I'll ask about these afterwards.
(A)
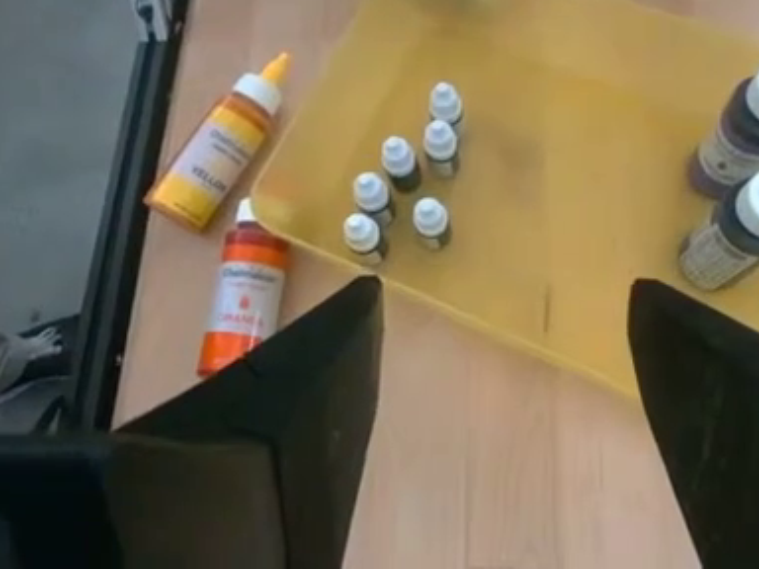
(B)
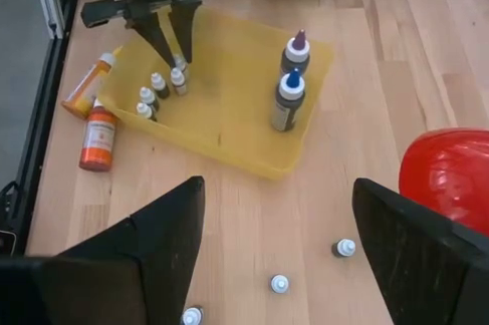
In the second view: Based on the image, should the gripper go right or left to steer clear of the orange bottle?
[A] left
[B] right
B
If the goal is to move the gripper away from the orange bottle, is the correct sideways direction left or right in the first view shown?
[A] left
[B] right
B
